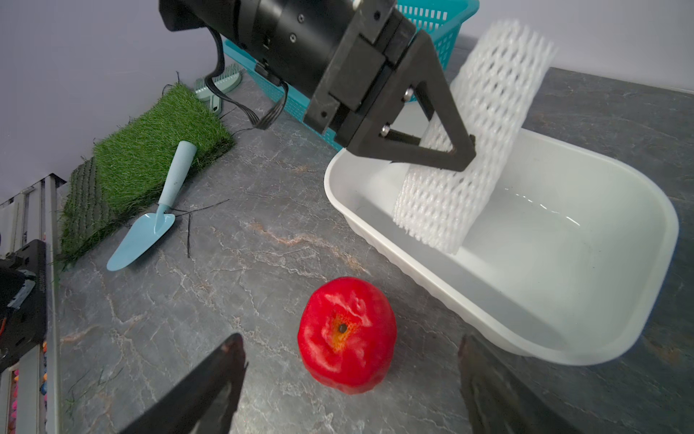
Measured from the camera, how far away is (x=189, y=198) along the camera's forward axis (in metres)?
0.374

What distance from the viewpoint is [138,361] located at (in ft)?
0.818

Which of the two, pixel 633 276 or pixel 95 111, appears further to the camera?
pixel 95 111

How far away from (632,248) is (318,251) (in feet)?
0.842

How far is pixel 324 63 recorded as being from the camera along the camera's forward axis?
0.379ft

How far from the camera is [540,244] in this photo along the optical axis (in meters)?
0.222

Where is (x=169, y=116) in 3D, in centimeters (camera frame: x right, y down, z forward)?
(-35.6, -17.5, 48.3)

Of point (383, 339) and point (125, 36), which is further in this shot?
point (125, 36)

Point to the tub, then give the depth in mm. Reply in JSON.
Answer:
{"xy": [544, 263], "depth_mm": 214}

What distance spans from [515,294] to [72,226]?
601mm

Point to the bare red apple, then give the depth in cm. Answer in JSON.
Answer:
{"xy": [347, 335], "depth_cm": 15.4}

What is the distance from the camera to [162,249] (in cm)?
32.8

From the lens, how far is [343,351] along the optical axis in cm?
15.0

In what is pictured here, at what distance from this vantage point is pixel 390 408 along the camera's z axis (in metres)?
0.185

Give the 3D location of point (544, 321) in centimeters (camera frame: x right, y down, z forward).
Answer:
(15.4, 8.1, 19.2)

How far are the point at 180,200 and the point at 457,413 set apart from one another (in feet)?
1.386

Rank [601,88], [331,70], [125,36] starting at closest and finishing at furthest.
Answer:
[331,70]
[601,88]
[125,36]

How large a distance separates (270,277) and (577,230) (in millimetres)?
297

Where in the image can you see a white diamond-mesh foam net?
[488,113]

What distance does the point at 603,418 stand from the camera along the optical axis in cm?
16.0
